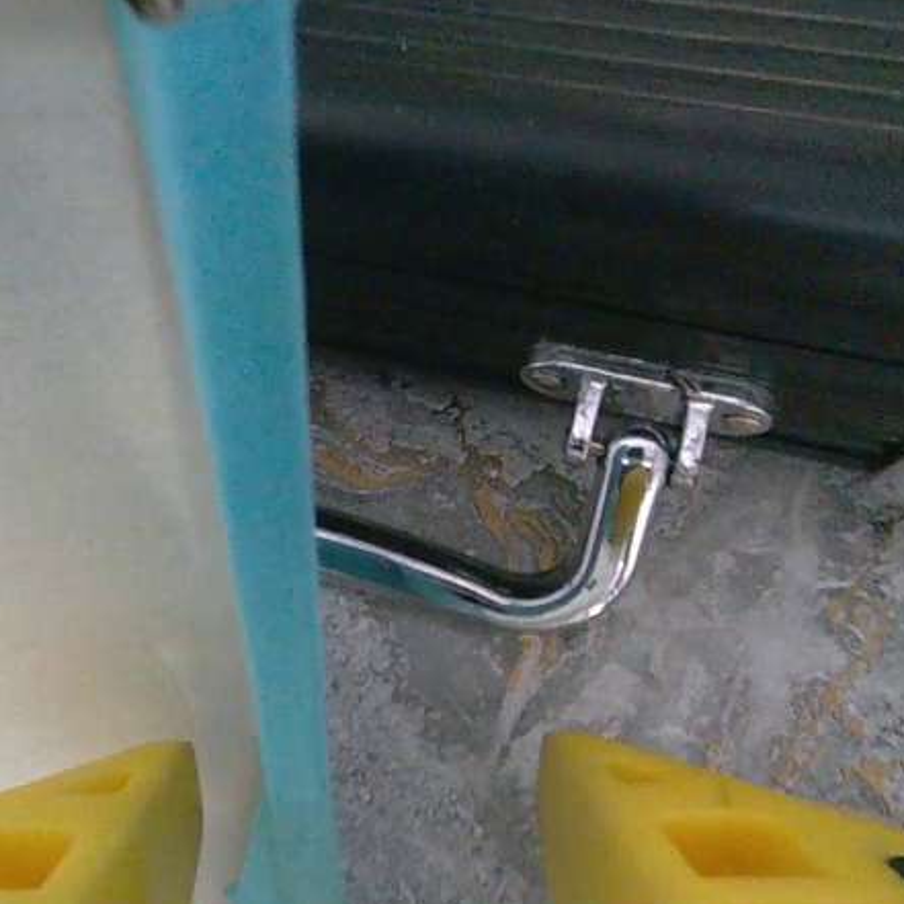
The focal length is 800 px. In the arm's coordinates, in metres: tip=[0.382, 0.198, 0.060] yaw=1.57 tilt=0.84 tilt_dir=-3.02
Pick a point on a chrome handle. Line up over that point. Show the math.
Chrome handle: pixel (560, 597)
Where the gripper would land: (402, 785)
Error right in the picture ≈ 0.027 m
Error up in the picture ≈ 0.027 m
Picture right, in the arm's axes = (cos(yaw), sin(yaw)) = (cos(1.57), sin(1.57)) = (0.001, 1.000)
Picture up, in the arm's axes = (-sin(yaw), cos(yaw)) = (-1.000, 0.001)
Move = error right × picture right + error up × picture up = 0.027 × (0.001, 1.000) + 0.027 × (-1.000, 0.001) = (-0.027, 0.027) m
Goal = tip + move = (0.382, 0.198) + (-0.027, 0.027) = (0.355, 0.225) m
Length of the move = √((-0.027)² + 0.027²) = 0.038 m
Already lined up (within 0.02 m)? 0.038 ≥ 0.02, so no
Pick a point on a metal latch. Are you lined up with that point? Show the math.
Metal latch: pixel (679, 406)
Where the gripper would land: (402, 785)
Error right in the picture ≈ 0.044 m
Error up in the picture ≈ 0.049 m
Picture right, in the arm's axes = (cos(yaw), sin(yaw)) = (cos(1.57), sin(1.57)) = (0.001, 1.000)
Picture up, in the arm's axes = (-sin(yaw), cos(yaw)) = (-1.000, 0.001)
Move = error right × picture right + error up × picture up = 0.044 × (0.001, 1.000) + 0.049 × (-1.000, 0.001) = (-0.049, 0.044) m
Goal = tip + move = (0.382, 0.198) + (-0.049, 0.044) = (0.333, 0.242) m
Length of the move = √((-0.049)² + 0.044²) = 0.066 m
Lined up (within 0.02 m)? 0.066 ≥ 0.02, so no
